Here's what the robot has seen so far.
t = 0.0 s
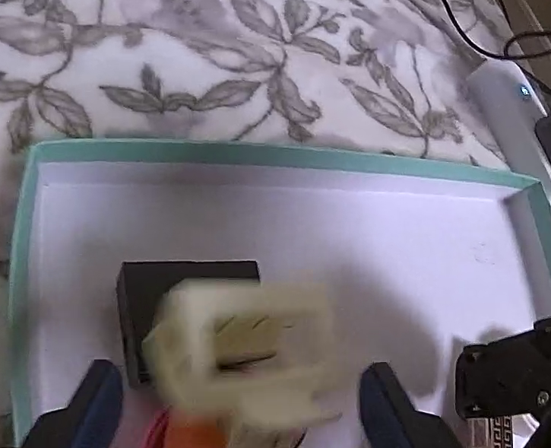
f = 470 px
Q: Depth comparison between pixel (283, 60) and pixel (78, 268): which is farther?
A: pixel (283, 60)
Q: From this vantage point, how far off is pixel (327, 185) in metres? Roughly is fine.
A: 0.23 metres
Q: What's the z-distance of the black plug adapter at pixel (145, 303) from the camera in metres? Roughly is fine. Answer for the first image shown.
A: 0.15 metres
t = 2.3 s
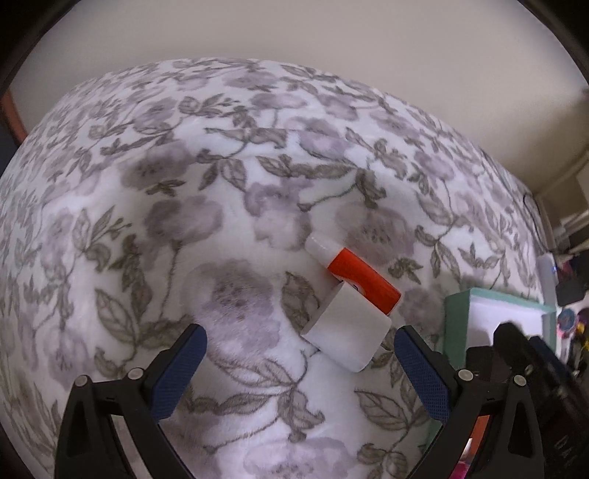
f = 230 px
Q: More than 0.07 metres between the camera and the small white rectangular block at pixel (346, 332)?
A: yes
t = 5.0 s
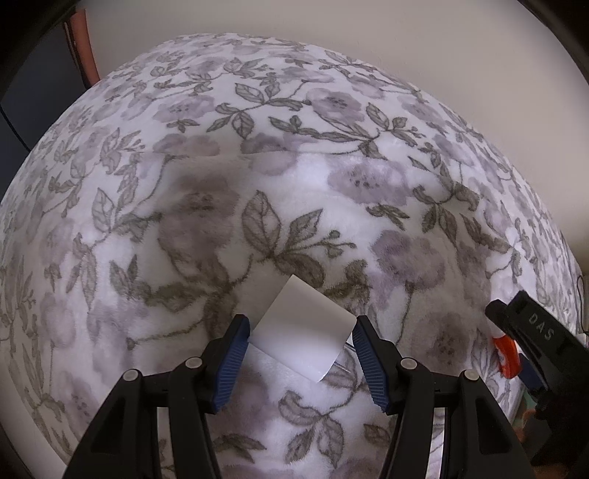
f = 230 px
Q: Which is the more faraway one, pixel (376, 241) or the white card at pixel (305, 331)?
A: pixel (376, 241)
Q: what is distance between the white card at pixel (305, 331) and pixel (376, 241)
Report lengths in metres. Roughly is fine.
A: 0.09 metres
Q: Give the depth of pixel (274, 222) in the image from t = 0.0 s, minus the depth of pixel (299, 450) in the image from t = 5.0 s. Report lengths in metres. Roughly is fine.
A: 0.11 metres
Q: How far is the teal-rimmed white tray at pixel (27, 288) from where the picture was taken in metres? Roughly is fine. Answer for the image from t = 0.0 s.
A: 0.15 metres
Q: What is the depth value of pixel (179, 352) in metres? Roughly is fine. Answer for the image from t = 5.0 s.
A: 0.11 metres
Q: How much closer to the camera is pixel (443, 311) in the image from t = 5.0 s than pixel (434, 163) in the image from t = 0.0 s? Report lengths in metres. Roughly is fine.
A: 0.09 metres
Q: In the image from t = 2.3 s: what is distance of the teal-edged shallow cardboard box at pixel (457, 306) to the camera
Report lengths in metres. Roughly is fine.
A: 0.15 metres
